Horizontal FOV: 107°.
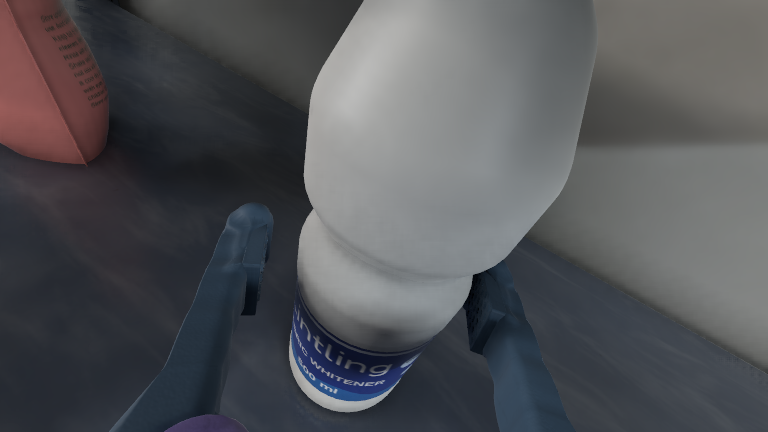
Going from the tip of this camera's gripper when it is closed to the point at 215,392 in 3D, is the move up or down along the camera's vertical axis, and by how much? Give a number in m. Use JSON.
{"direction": "down", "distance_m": 0.017}

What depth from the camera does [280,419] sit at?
137 mm

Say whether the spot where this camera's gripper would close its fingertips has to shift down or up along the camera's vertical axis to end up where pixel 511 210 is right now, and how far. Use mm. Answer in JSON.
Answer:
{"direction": "up", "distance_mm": 20}

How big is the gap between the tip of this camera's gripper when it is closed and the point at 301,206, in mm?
133

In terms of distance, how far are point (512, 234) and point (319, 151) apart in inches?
1.80

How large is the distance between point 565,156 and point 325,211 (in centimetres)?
5.2

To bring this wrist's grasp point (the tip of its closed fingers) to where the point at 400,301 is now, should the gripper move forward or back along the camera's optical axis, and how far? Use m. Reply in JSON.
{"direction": "back", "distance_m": 0.052}

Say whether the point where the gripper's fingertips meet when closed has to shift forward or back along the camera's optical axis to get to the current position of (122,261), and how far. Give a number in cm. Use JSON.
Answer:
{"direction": "forward", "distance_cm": 3.8}

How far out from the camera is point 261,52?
39.2cm

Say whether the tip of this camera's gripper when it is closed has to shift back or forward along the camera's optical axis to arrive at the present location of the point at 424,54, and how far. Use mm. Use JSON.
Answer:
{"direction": "back", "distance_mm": 89}

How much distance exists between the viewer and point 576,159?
25.9 cm

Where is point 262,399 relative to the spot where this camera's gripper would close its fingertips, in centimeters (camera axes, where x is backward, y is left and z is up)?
(-0.7, 5.6, -7.2)

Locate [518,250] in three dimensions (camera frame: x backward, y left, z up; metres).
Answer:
(-0.280, -0.132, -0.034)

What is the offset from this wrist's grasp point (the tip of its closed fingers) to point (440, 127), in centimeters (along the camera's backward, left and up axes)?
(8.7, -1.4, 3.4)

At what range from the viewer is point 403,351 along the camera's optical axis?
9.9cm

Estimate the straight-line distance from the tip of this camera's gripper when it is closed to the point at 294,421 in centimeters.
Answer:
9.0

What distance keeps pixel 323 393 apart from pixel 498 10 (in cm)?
15.2

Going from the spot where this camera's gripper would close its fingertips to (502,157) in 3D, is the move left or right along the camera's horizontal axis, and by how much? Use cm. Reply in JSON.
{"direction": "right", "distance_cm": 2.5}

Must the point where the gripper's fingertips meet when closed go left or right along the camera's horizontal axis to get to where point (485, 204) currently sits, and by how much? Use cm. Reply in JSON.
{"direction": "right", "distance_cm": 2.3}

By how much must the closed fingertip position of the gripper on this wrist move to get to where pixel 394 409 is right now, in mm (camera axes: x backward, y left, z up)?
(-18, -10, -85)
